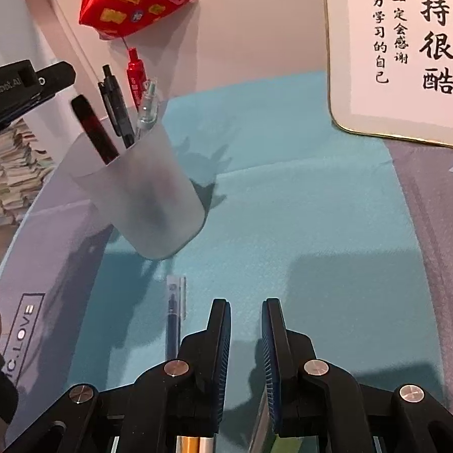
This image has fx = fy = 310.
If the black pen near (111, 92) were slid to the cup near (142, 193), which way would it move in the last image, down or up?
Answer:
Down.
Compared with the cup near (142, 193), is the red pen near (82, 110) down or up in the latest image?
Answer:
Up.
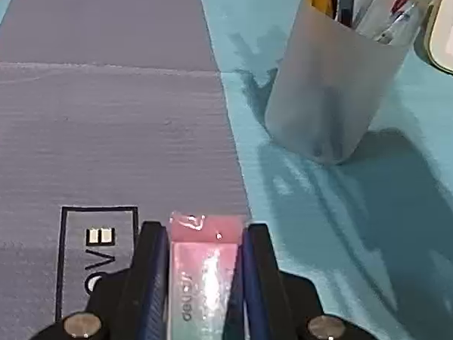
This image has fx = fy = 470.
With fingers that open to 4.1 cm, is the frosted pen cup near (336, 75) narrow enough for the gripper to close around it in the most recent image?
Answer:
No.
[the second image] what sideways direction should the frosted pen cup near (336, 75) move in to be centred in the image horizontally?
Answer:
Left.
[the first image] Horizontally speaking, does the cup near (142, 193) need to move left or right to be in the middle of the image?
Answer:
Right.
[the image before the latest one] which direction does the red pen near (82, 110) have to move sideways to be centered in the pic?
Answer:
Right.
